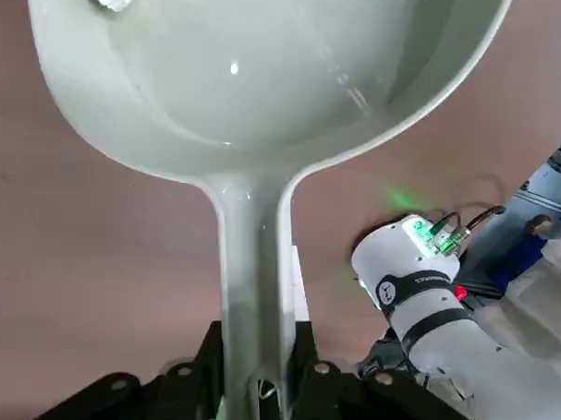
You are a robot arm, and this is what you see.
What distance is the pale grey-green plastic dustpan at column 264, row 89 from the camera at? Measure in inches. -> About 7.7 inches.
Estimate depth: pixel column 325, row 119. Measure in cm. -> About 18.8 centimeters.
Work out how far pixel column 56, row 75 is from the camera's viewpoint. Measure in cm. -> About 16.6 centimeters.
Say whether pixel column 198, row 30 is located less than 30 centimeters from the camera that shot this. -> Yes.
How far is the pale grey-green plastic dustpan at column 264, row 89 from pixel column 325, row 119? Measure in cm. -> About 3.8 centimeters.
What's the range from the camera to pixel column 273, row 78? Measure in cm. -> About 19.5 centimeters.
